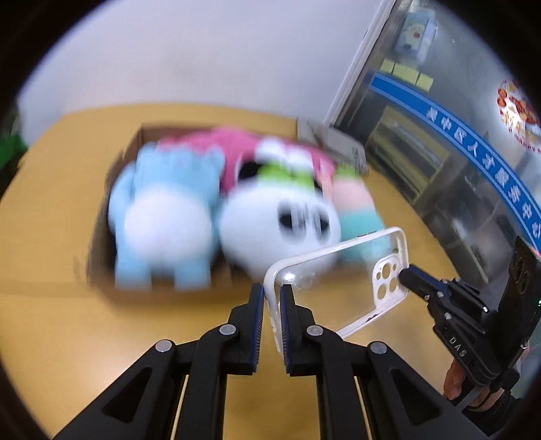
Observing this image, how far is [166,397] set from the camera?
0.153ft

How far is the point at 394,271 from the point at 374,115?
966mm

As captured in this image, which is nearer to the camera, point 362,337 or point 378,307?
point 378,307

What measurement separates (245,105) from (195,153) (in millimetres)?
709

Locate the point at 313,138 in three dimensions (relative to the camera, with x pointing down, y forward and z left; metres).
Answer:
(-0.333, 0.671, -0.149)

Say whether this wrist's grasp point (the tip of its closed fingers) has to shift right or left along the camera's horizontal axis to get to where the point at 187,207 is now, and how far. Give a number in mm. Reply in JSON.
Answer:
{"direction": "left", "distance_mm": 78}

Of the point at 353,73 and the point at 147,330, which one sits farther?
the point at 353,73

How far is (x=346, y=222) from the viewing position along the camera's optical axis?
1.046 feet

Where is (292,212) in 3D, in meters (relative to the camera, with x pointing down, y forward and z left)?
(-0.022, 0.219, -0.023)

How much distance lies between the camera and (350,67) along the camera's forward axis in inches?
28.43

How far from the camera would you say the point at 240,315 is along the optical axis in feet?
0.304

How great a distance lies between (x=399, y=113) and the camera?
0.695 m

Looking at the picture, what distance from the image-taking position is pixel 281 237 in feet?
0.688

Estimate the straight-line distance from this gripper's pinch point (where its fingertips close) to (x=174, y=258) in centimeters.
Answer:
10.2

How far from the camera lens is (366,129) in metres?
0.883

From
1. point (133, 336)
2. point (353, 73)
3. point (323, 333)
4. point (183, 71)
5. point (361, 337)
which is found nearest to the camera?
point (323, 333)

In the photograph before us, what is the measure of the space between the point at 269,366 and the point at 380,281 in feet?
0.528

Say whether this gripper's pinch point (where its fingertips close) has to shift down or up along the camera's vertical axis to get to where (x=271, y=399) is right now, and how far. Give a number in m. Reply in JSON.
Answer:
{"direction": "down", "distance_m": 0.158}

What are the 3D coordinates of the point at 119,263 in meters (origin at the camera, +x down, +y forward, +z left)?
(0.030, 0.171, 0.155)

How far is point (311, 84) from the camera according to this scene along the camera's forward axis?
76.6 cm

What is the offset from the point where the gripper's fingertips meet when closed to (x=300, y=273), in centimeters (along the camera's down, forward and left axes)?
(-0.6, 1.6, -2.1)

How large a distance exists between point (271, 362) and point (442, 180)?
0.861 meters

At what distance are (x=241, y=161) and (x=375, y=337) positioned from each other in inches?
13.50

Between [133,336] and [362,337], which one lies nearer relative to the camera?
[133,336]

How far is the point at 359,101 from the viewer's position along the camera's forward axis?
854mm

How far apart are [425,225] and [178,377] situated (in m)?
0.893

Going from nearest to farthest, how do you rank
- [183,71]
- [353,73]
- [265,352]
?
[265,352]
[183,71]
[353,73]
